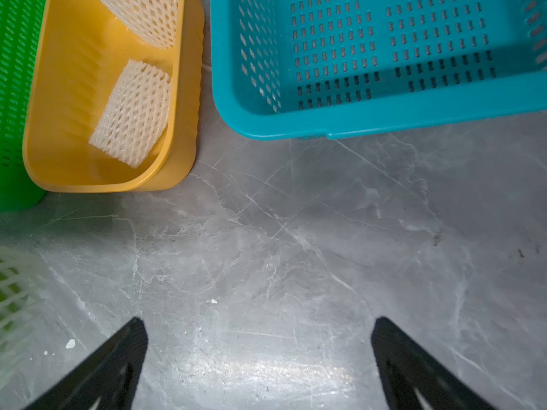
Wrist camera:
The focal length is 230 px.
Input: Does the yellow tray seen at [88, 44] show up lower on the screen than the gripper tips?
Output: No.
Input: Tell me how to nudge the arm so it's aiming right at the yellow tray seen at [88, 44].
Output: Roughly 0.200 m to the left and 0.120 m up.
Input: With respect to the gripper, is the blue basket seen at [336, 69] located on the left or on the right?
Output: Pretty sure it's right.
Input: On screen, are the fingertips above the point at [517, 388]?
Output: Yes.
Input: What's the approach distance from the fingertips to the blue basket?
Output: Roughly 0.196 m ahead of the tips.
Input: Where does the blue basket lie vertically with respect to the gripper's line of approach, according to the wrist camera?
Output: Approximately 0.094 m up.
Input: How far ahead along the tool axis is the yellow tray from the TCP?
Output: That'd be 0.258 m.
